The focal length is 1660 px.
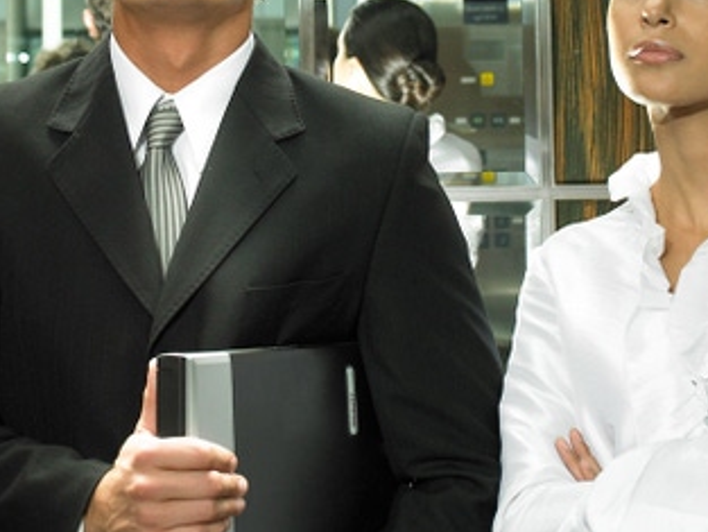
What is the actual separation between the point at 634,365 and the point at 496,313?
2.08m

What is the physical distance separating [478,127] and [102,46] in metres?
2.02

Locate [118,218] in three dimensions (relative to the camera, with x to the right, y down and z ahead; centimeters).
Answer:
(-29, -6, 200)

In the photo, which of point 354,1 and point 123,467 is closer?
point 123,467

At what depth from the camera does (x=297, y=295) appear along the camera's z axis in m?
1.99

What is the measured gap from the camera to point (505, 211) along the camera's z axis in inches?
162

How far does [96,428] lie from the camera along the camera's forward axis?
1983 mm

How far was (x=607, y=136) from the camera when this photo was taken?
13.5 ft

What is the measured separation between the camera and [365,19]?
13.2 feet

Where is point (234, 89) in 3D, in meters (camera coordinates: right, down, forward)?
(-0.15, -0.23, 2.11)

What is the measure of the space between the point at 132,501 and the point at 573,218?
2467 mm

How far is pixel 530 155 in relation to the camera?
4.10m

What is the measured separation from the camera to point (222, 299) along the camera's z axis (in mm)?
1960

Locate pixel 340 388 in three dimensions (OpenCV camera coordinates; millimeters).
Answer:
(-17, 142, 1958)

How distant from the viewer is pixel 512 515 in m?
2.00

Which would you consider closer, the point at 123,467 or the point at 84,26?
the point at 123,467

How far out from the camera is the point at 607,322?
207 centimetres

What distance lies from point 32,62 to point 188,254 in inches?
82.0

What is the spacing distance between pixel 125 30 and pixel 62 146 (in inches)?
6.9

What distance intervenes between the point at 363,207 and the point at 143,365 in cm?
33

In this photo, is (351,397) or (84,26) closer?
(351,397)
